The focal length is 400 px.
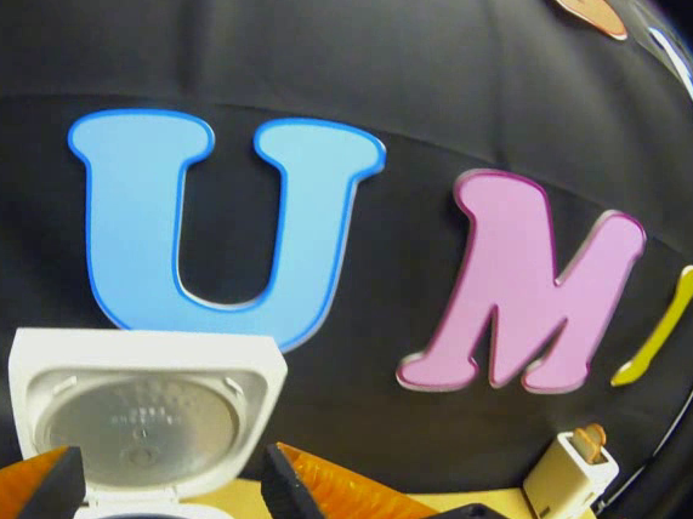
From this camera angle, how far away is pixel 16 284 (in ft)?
1.184

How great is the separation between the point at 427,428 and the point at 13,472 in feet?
1.780

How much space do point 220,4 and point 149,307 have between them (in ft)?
1.339

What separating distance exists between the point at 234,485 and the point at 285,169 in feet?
1.957

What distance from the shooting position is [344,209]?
0.400 m

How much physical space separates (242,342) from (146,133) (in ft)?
0.857

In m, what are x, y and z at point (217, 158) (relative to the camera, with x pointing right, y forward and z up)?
(-0.123, 0.368, 0.119)

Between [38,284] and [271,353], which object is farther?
[38,284]

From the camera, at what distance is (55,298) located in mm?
377

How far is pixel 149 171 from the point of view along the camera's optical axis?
35.8 centimetres

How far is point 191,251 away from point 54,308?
21.1cm

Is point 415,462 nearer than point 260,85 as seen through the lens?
No

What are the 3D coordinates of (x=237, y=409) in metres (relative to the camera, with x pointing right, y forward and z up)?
(-0.089, 0.317, -0.153)

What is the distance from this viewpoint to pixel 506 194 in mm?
420

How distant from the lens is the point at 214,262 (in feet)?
1.300

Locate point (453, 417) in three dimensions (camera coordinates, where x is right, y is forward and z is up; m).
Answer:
(0.179, 0.522, -0.247)

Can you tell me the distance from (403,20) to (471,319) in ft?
1.275

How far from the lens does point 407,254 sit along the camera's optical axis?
16.74 inches

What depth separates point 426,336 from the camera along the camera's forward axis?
0.461 meters

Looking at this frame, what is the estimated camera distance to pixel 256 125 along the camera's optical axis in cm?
36.8

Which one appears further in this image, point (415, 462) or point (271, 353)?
point (415, 462)
